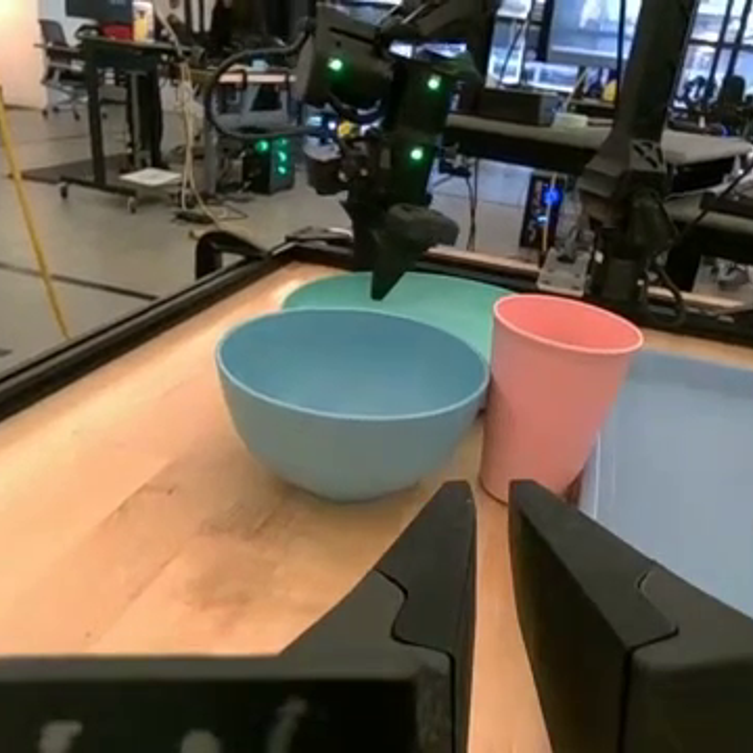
Prompt: hand right of the blue bowl at (350, 398)? (yes/no)
Response: yes

Prompt: Quick check: is the pink cup more than 140 millimetres away from the fingertips on the gripper, as the crow flies? (yes/no)
Response: yes

